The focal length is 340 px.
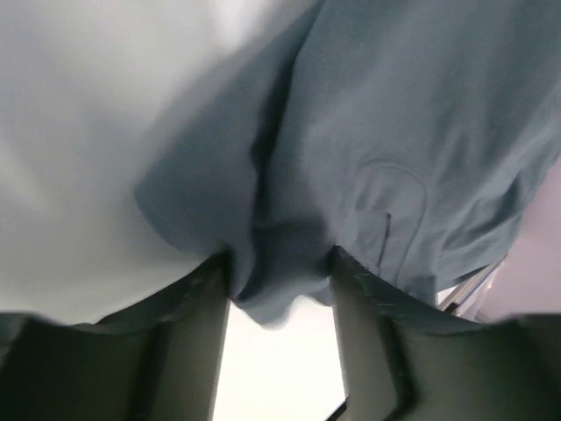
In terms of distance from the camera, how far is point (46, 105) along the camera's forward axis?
0.274 feet

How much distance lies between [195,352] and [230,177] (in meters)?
0.063

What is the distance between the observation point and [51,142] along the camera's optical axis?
0.289 ft

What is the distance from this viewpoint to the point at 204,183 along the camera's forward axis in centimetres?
12.3

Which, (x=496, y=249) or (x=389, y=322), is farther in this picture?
(x=496, y=249)

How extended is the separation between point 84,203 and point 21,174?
0.018 meters

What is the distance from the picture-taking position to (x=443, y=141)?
0.205m

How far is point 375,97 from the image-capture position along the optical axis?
0.511 ft

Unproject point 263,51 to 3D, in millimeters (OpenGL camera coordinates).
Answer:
(-7, 55, -117)

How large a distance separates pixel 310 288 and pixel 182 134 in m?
0.093

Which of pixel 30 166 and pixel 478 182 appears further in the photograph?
pixel 478 182

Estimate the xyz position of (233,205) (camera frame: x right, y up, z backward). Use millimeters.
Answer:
(-19, 2, -132)

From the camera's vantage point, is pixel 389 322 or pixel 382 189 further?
pixel 382 189

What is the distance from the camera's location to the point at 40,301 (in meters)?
0.108

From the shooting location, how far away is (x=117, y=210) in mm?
110

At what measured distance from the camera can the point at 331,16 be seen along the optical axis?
0.392 ft

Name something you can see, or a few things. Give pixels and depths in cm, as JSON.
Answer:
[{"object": "grey cloth", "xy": [394, 132], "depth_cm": 18.1}]

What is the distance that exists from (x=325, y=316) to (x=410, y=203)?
0.345 feet
